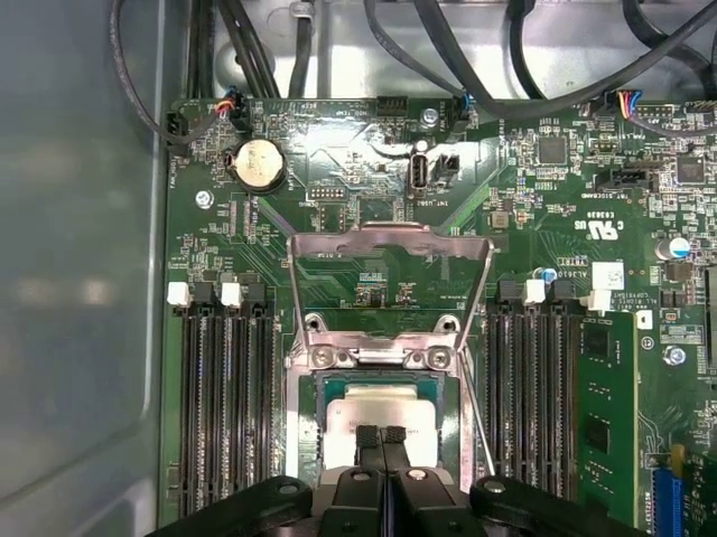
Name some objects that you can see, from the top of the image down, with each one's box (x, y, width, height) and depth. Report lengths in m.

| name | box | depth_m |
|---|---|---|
| black cable | [415, 0, 302, 120] | 0.134 |
| black cable | [109, 0, 108, 145] | 0.147 |
| black cable | [227, 0, 54, 98] | 0.199 |
| black cable | [506, 0, 40, 100] | 0.196 |
| black cable | [217, 0, 50, 98] | 0.200 |
| black cable | [288, 17, 25, 81] | 0.202 |
| green motherboard | [159, 97, 558, 439] | 0.183 |
| black cable | [626, 115, 91, 23] | 0.168 |
| black memory slot | [548, 308, 17, 189] | 0.177 |
| black memory slot | [499, 309, 15, 168] | 0.179 |
| black memory slot | [512, 312, 17, 169] | 0.179 |
| black memory slot | [179, 313, 20, 205] | 0.181 |
| black memory slot | [486, 314, 15, 160] | 0.179 |
| black memory slot | [537, 314, 15, 176] | 0.177 |
| black memory slot | [209, 315, 16, 187] | 0.179 |
| black memory slot | [227, 317, 23, 175] | 0.181 |
| black memory slot | [254, 317, 19, 164] | 0.181 |
| blue connector | [652, 469, 31, 68] | 0.172 |

